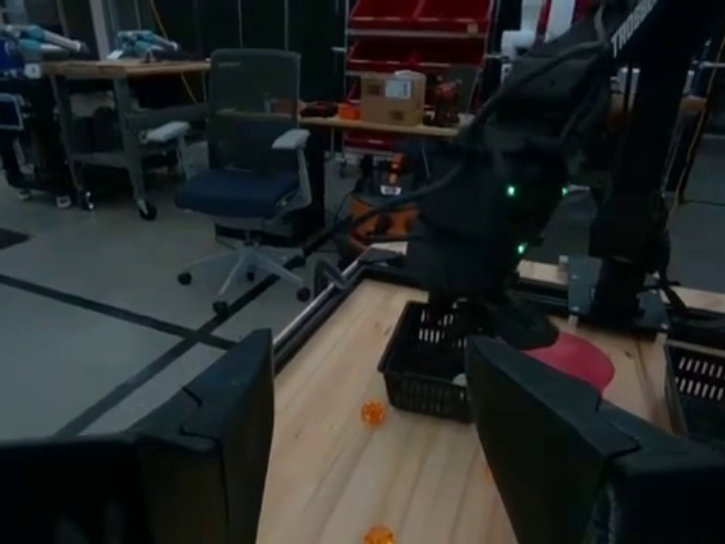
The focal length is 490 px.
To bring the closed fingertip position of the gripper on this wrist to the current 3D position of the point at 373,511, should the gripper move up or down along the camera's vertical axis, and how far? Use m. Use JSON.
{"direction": "down", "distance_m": 0.172}

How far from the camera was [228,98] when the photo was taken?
8.379ft

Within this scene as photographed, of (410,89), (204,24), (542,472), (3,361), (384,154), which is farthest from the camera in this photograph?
(204,24)

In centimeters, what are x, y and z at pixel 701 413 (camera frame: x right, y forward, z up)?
(35.4, 51.1, -14.8)

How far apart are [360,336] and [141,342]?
5.827ft

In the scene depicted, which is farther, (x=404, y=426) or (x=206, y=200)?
(x=206, y=200)

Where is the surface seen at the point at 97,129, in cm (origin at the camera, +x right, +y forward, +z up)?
(-197.8, 359.2, 106.5)

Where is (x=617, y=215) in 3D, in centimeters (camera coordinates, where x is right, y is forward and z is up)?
(31.0, 60.0, 6.9)

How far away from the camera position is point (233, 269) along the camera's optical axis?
253.8 cm

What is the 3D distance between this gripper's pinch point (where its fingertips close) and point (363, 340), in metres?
0.51

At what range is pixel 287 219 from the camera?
3.04 meters

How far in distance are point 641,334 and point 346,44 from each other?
3.65 metres

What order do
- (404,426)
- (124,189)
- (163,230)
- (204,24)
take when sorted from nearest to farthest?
(404,426) < (163,230) < (124,189) < (204,24)

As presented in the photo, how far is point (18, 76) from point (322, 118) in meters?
2.30

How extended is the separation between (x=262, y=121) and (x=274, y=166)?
235mm

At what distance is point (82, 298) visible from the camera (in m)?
2.42

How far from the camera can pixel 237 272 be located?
257.9 cm

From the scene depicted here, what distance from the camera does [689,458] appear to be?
0.06 meters

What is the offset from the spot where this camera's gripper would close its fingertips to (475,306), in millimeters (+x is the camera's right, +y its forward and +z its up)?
(90, 322, -10)

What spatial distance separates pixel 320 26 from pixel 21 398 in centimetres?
396.6

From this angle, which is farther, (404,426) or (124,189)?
(124,189)

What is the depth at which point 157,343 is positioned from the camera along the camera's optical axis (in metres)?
2.09

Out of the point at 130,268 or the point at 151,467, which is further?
the point at 130,268

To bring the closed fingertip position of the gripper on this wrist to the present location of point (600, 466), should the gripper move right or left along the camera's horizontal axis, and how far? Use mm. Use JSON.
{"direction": "right", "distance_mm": 24}

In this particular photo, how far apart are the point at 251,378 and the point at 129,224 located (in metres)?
3.70

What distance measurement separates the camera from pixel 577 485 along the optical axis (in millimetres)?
71

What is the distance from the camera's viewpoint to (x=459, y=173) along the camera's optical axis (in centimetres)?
35.4
